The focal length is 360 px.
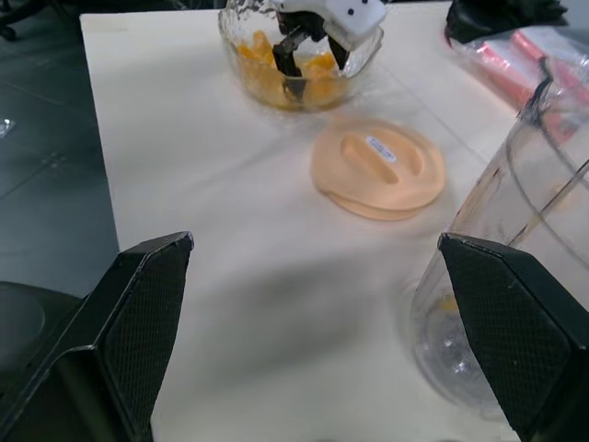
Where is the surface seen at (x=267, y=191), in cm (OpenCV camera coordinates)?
(-2.2, -2.6, 32.7)

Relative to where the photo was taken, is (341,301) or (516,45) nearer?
(341,301)

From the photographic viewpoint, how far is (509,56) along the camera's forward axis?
1.619 ft

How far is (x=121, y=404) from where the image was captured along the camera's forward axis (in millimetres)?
61

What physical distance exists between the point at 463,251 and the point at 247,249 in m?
0.21

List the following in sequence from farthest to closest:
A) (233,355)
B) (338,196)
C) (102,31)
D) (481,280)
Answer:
(102,31), (338,196), (233,355), (481,280)

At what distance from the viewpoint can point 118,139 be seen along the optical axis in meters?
0.35

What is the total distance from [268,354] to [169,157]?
0.682ft

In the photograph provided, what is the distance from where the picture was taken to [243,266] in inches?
10.87

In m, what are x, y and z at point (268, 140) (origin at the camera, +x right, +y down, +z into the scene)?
(-0.024, -0.082, 0.370)

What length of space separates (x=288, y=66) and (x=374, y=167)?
14.4 cm

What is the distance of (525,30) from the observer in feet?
1.59

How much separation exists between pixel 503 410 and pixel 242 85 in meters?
0.41

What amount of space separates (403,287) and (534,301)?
222 millimetres

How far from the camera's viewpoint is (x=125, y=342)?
0.204 ft

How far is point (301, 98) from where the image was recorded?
1.279 ft

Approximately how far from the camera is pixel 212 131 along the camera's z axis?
0.37 meters

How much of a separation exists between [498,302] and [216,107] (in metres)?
0.37

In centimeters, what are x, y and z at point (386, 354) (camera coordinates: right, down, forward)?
(6.4, 9.0, 24.5)

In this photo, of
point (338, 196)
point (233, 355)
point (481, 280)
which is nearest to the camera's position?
point (481, 280)

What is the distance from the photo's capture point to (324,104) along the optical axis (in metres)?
0.40

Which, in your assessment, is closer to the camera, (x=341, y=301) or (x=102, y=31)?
(x=341, y=301)
